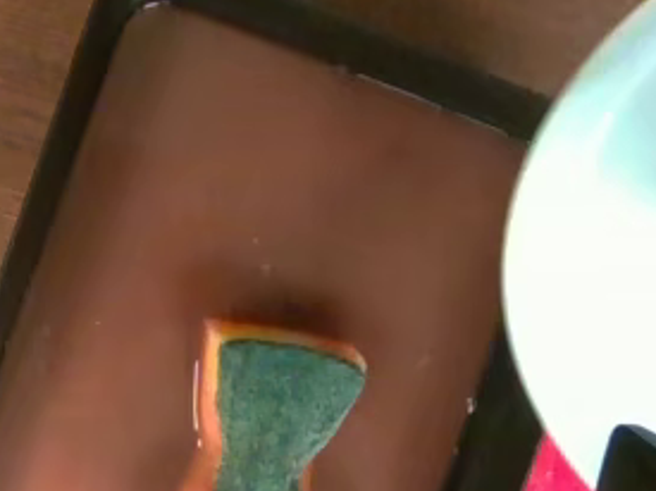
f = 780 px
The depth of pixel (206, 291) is twenty-eight centimetres.
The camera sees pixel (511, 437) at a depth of twenty-nine centimetres.
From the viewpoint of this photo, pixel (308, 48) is twenty-eight centimetres away.
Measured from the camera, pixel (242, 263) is twenty-eight centimetres away.
